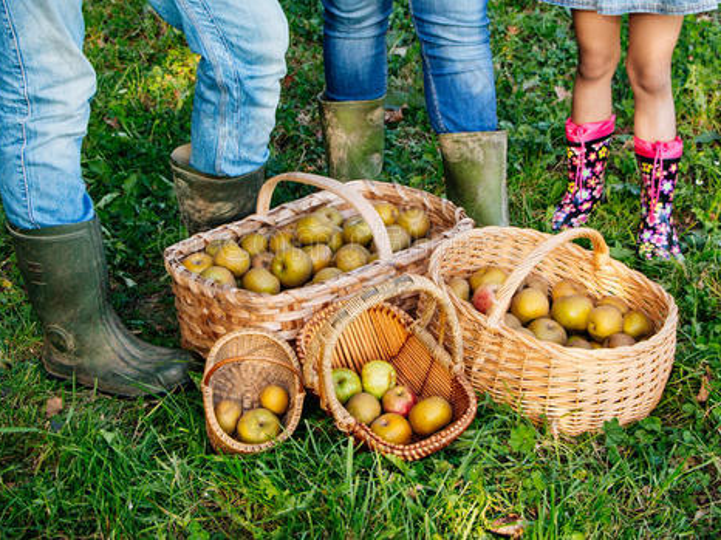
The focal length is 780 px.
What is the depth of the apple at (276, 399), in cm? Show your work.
Edge pixels: (274, 384), (274, 414)
Actual size ≈ 8.6 cm
Size in the image = 414 - 384 = 30 px
Depth = focal length × actual size / size in the image = 780 × 8.6 / 30 = 223.6 cm
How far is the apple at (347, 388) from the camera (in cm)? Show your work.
Edge pixels: (344, 367), (344, 404)
Actual size ≈ 10.8 cm
Size in the image = 404 - 367 = 37 px
Depth = focal length × actual size / size in the image = 780 × 10.8 / 37 = 227.7 cm
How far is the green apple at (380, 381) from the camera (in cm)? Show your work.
Edge pixels: (379, 359), (379, 398)
Actual size ≈ 11.6 cm
Size in the image = 398 - 359 = 39 px
Depth = focal length × actual size / size in the image = 780 × 11.6 / 39 = 232.0 cm
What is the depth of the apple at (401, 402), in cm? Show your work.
Edge pixels: (381, 399), (416, 399)
Actual size ≈ 10.3 cm
Size in the image = 416 - 381 = 35 px
Depth = focal length × actual size / size in the image = 780 × 10.3 / 35 = 229.5 cm
